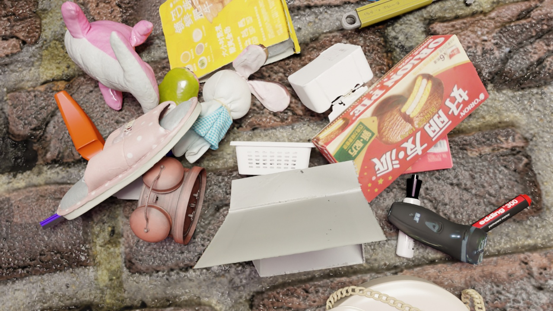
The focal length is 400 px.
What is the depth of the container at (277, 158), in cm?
61.8
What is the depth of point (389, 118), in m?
0.538
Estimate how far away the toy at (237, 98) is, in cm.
62.7
